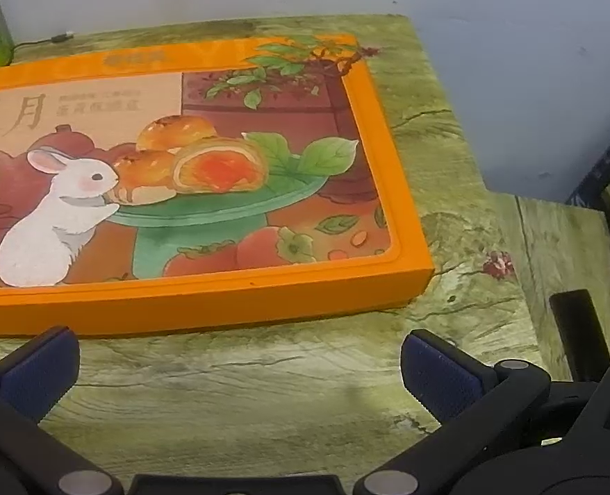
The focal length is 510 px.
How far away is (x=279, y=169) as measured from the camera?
36.7cm

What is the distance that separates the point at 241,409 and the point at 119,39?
0.436m

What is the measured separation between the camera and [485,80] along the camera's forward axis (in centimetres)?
68.7

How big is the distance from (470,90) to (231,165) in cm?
47.3

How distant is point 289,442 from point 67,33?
1.672ft

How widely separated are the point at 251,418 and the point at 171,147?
204mm

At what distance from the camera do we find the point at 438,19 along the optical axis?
23.32 inches

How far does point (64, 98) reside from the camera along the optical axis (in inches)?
15.62

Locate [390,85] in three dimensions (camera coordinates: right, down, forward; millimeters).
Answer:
(90, -162, 510)

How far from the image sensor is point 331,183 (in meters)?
0.359

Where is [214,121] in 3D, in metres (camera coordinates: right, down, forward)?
(-0.069, -0.098, 0.392)

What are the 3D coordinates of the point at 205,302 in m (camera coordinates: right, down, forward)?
(-0.061, 0.034, 0.318)

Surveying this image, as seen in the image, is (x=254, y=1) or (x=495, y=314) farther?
(x=254, y=1)

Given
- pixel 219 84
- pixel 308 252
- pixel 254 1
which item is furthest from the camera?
pixel 254 1

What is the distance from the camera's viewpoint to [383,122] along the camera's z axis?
1.292 ft

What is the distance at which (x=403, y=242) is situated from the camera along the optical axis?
1.092 feet

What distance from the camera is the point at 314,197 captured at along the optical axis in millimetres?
352

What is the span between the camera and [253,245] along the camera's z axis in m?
0.330

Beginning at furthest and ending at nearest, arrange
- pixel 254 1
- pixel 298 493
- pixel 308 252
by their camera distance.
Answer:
pixel 254 1 → pixel 308 252 → pixel 298 493

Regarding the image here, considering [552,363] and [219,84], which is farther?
[552,363]

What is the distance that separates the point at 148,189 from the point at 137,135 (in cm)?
5.7

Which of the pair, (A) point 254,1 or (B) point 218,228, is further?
(A) point 254,1

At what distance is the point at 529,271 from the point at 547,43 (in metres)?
0.349
